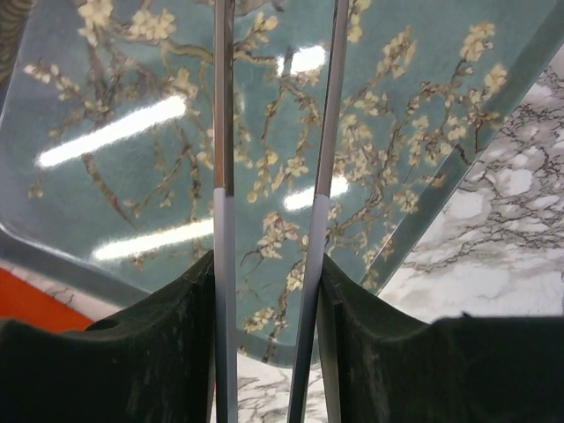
Question: I need to know: is the surface at [137, 329] nearer the camera than the blossom-patterned tray seen at [132, 88] is? Yes or no?
Answer: yes

Question: From where this photo was taken, how far away is the surface at [426, 113]? No need to be exact. Spell it out.
Answer: twenty-four centimetres

Question: The surface at [415, 259]: less than 53 centimetres from camera? Yes or no?
Answer: yes

Question: Can you measure the surface at [415, 259] to the blossom-patterned tray seen at [132, 88]? No need to be exact. Spell it out.
Answer: twenty-five centimetres

Question: Depth order question: does the surface at [207, 141] come after the surface at [204, 402] going away from the camera? Yes or no?
Answer: yes

Question: Who's farther from the camera here, the surface at [385, 149] or the surface at [94, 358]?
Answer: the surface at [385, 149]

Question: Compute the norm of the vector from the surface at [94, 358] to the surface at [426, 113]. No need to be exact. Spell it out.
Answer: twenty-five centimetres

Question: Report the point-to-point distance between the surface at [207, 141] and the surface at [137, 329]. No need to be exact. Spell it out.
Answer: nineteen centimetres

